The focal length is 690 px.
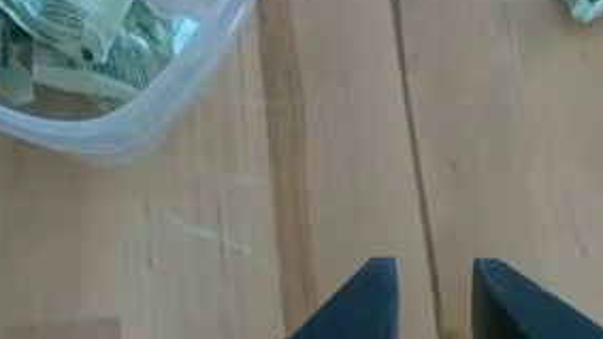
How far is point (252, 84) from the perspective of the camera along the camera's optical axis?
0.708 feet

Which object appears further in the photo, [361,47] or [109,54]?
[361,47]

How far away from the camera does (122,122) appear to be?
151mm

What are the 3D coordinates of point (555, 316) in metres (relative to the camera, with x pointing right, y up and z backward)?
(0.030, -0.017, -0.079)

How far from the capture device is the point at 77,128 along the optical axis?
0.149 meters

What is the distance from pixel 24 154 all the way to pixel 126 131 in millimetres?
65

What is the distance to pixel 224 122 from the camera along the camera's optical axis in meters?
0.212

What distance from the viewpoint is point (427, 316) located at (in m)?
0.200

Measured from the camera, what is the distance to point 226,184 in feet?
0.678

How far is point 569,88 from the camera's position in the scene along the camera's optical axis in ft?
0.739

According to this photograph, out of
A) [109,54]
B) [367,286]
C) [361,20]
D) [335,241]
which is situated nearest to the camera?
[367,286]

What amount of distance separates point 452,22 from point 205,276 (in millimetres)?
114

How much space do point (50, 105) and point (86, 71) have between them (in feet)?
0.082

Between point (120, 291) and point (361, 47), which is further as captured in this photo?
point (361, 47)

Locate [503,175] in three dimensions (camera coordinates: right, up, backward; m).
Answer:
(0.064, -0.002, -0.215)

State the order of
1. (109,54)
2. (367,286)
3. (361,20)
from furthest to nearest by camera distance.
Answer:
(361,20) → (109,54) → (367,286)

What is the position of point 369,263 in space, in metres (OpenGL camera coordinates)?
(0.010, -0.014, -0.104)

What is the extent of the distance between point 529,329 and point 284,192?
0.442 feet

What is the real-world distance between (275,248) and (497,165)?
0.074 meters

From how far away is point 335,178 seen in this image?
0.210 meters

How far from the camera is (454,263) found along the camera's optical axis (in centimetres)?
20.6

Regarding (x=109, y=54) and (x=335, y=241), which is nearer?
(x=109, y=54)

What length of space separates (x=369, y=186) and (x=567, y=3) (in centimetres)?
9.4
